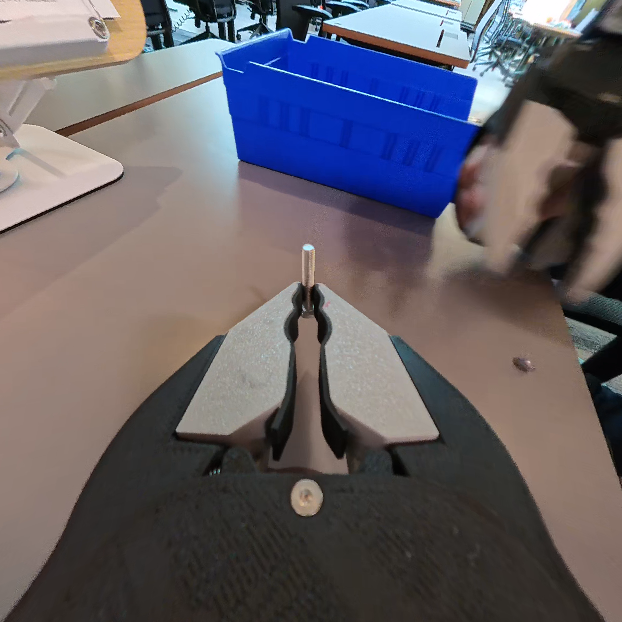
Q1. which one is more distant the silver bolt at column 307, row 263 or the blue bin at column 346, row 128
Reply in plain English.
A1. It's the blue bin.

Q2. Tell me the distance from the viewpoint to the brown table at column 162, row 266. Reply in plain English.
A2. Approximately 22.5 cm.

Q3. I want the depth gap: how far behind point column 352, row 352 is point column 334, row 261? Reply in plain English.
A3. Around 17.1 cm deeper.

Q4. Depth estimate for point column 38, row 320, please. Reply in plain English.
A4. I'd say 18.1 cm.

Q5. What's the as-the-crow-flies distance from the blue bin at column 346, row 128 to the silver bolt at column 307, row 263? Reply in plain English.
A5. Straight line: 22.8 cm.

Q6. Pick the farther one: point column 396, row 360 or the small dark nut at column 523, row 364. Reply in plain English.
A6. the small dark nut at column 523, row 364

